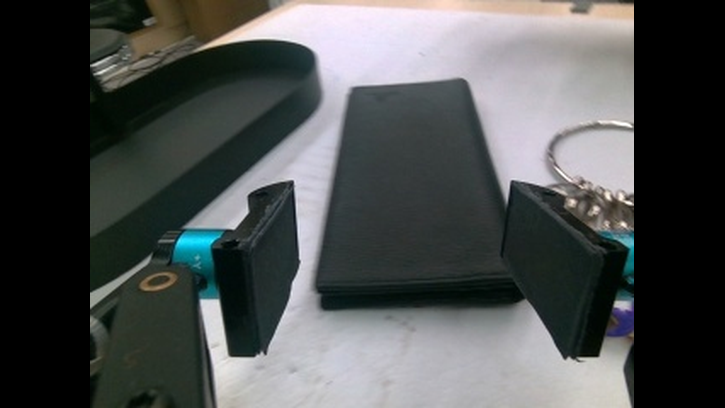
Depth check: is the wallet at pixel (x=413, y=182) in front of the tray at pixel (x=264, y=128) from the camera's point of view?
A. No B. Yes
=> B.
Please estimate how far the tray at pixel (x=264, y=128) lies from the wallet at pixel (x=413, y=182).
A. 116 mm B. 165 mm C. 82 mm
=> A.
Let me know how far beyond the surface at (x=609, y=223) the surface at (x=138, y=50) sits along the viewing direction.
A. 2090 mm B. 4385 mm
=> A.
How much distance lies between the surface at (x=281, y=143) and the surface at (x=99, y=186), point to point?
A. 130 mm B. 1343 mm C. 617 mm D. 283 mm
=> A.
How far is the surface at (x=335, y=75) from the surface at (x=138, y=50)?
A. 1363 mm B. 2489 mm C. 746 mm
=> B.
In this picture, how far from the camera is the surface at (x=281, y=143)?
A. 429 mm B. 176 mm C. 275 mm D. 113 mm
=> C.
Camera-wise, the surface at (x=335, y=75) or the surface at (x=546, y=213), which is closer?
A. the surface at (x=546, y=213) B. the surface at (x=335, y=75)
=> A.
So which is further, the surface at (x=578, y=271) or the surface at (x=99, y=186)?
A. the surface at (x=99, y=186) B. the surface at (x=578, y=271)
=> A.
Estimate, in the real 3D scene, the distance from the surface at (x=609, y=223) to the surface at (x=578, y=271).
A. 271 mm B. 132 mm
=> B.
